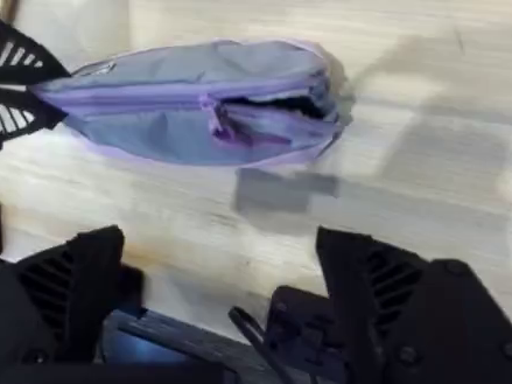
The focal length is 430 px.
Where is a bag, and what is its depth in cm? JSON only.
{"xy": [223, 103], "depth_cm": 23.2}
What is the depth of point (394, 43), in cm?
27.8
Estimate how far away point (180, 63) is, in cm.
24.2
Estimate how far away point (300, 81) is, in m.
0.227
